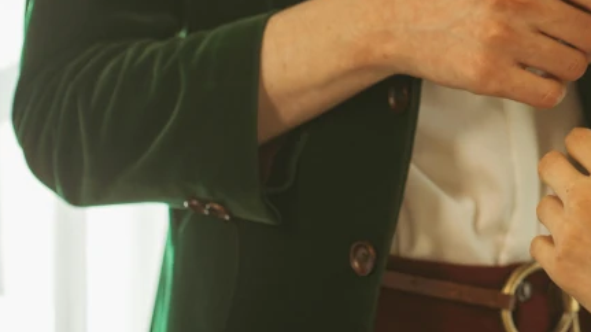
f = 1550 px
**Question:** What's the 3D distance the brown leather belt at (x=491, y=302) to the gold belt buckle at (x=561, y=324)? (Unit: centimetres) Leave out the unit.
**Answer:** 4.8

